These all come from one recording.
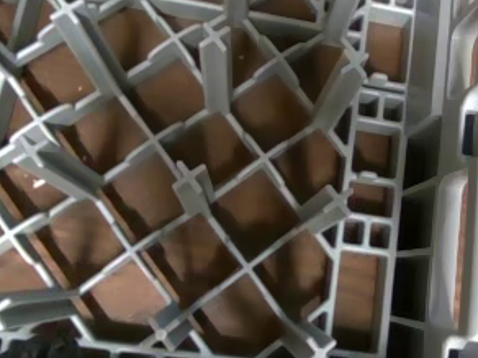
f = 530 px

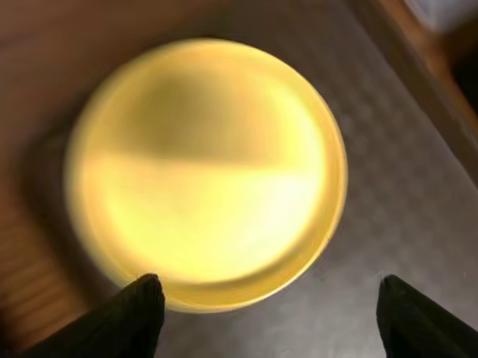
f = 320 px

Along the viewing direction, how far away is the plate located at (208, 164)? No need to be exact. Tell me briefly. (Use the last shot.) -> Close to 241 mm.
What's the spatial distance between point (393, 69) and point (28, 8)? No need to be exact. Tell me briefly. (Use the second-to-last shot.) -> Estimated: 195 mm.
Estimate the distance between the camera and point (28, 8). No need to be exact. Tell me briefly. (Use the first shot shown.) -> Roughly 287 mm from the viewpoint.
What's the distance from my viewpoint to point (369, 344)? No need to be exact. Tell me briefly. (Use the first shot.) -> Somewhere near 263 mm.
